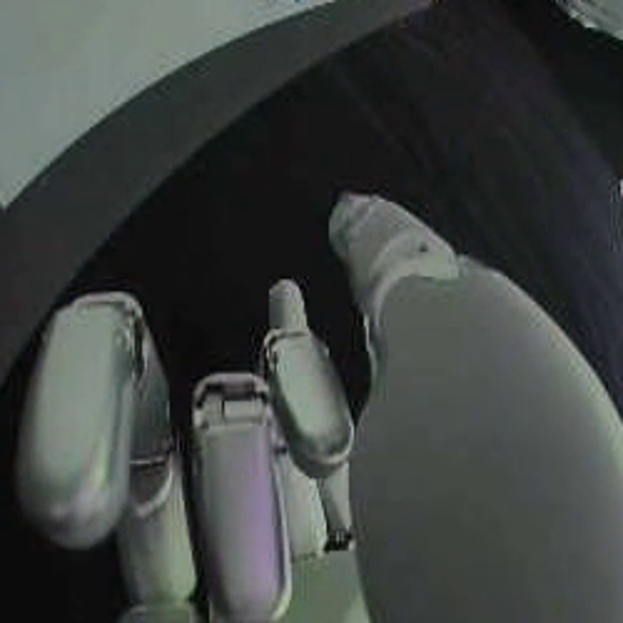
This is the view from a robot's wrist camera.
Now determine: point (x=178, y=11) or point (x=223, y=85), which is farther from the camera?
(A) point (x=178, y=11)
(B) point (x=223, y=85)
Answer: (B)
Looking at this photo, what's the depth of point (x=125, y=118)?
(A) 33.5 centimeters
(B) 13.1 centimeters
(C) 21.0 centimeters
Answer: (C)
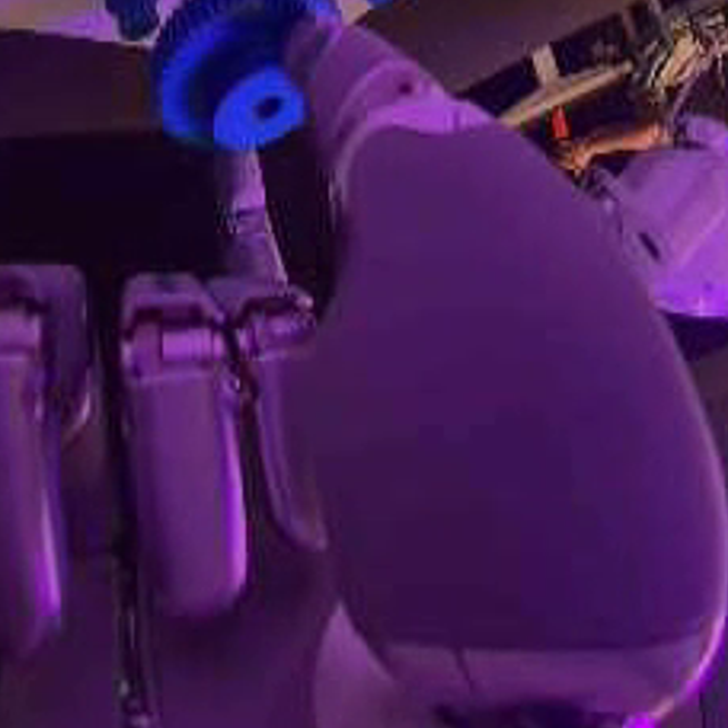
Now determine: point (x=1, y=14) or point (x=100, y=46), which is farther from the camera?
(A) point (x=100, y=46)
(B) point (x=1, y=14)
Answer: (A)
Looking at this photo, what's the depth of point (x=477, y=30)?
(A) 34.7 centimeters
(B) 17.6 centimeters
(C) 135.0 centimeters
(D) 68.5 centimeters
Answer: (A)
